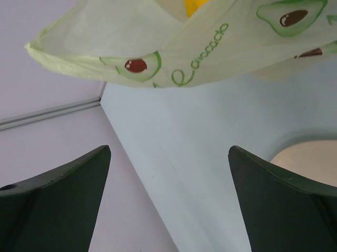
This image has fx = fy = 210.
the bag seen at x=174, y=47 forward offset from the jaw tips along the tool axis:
11 centimeters
